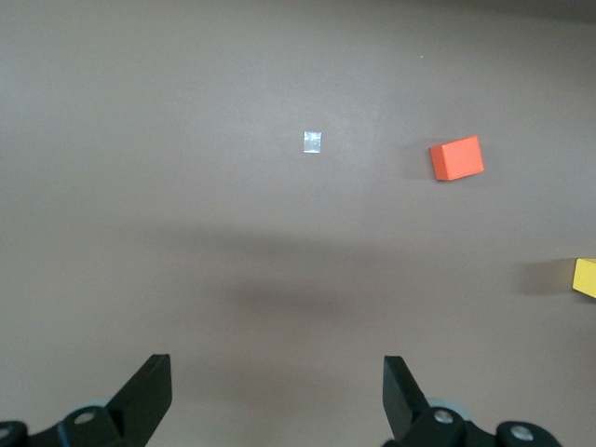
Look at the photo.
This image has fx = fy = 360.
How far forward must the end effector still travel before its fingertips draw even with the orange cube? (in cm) 33.3 centimeters.
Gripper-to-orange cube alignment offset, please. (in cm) Right: 22.0 centimeters, up: 12.6 centimeters.
